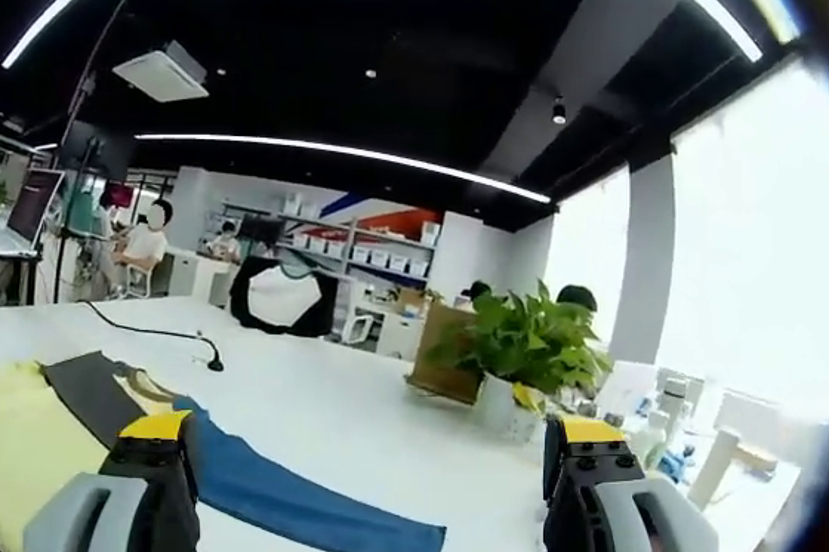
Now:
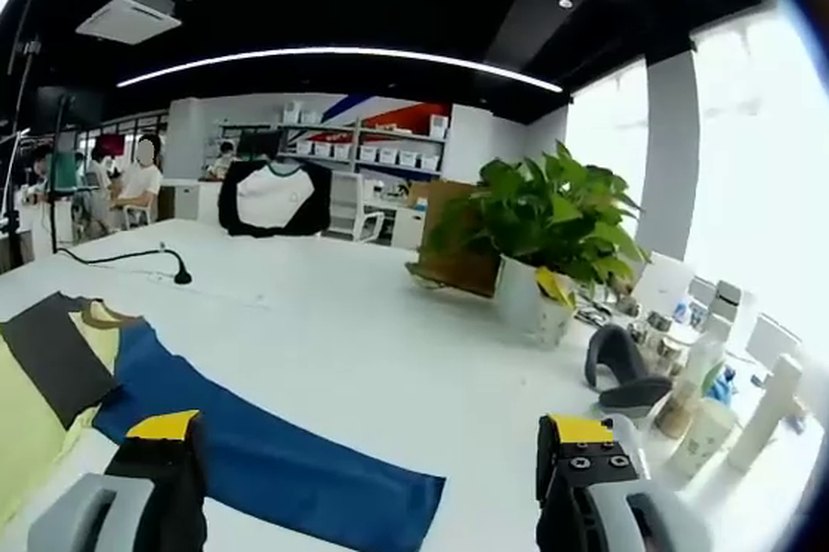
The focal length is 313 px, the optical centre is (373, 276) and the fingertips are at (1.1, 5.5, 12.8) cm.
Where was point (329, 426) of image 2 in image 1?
[350, 489]
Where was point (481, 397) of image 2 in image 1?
[467, 479]
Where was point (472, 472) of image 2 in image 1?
[465, 527]
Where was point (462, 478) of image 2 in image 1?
[460, 532]
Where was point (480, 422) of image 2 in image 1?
[467, 495]
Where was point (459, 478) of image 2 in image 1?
[457, 531]
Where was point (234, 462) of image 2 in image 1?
[275, 507]
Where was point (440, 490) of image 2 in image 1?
[443, 536]
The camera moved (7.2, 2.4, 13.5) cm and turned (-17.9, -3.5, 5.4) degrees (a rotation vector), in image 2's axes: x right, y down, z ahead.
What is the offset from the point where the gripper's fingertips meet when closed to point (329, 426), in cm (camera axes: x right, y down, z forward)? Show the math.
In image 1: (350, 489)
Lens distortion: too large to triangulate
Depth by eye: about 27.3 cm
Right of the camera: about -4.2 cm
Down from the camera: about 14.5 cm
Offset = (right, down, depth) - fingertips = (-4.2, 14.5, 27.3) - (1.1, 5.5, 12.8) = (-5.3, 9.0, 14.5) cm
Is that point where the fingertips would close? no
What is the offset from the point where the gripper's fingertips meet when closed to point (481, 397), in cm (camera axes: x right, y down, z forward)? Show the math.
In image 1: (467, 479)
Lens distortion: too large to triangulate
Depth by eye: about 34.3 cm
Right of the camera: about 13.2 cm
Down from the camera: about 14.7 cm
Offset = (right, down, depth) - fingertips = (13.2, 14.7, 34.3) - (1.1, 5.5, 12.8) = (12.1, 9.2, 21.5) cm
Is that point where the fingertips would close? no
